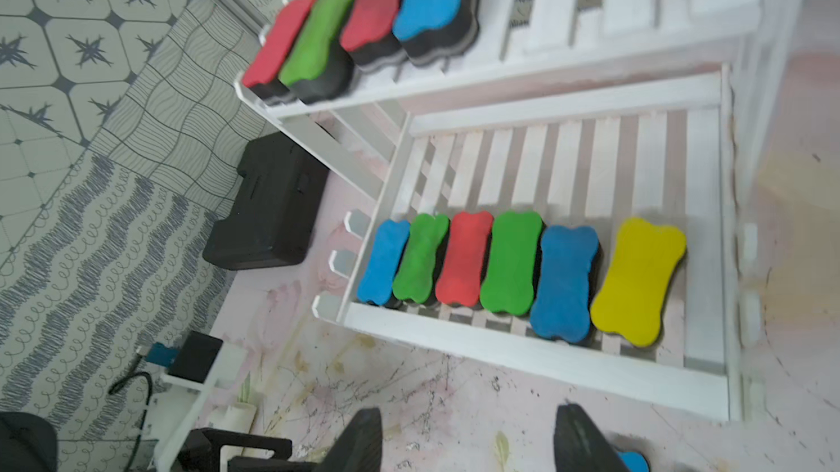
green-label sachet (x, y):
Not in frame
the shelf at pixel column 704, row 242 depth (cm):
23
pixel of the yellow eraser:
column 637, row 281
